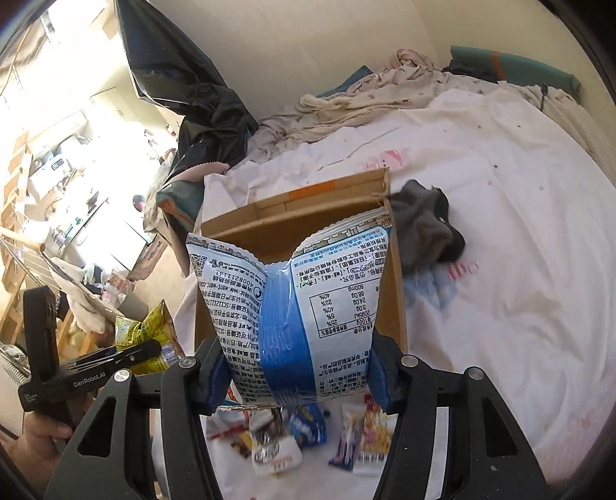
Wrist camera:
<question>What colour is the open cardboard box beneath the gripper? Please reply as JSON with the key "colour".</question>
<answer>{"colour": "brown"}</answer>
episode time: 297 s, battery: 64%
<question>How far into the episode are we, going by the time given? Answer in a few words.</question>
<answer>297 seconds</answer>
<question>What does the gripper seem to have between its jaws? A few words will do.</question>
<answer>A blue and white printed packet</answer>
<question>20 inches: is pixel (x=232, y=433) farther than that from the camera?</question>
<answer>no</answer>
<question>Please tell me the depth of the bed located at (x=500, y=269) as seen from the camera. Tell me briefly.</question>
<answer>I'd say 9.7 inches.</answer>
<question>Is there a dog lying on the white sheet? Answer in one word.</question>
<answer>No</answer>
